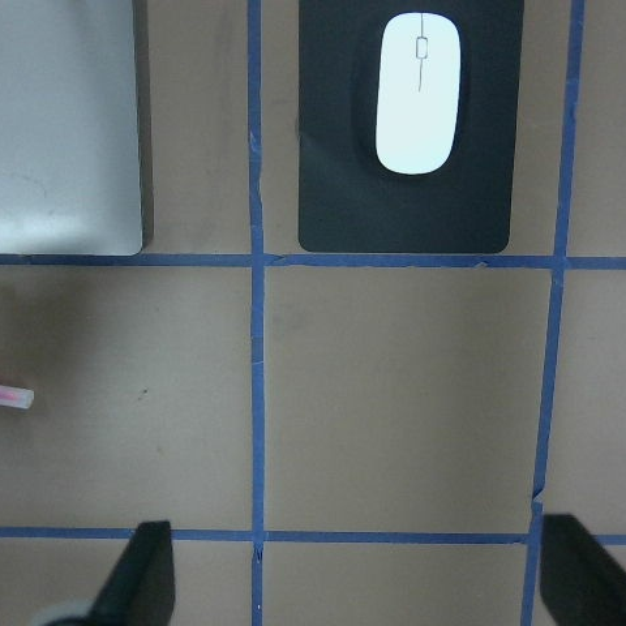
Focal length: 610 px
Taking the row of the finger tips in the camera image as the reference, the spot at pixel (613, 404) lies above it.
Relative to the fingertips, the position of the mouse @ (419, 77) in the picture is higher.
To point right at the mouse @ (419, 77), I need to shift 6.7 cm to the right and 19.5 cm up.
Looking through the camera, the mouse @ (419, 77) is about 43.7 cm away.
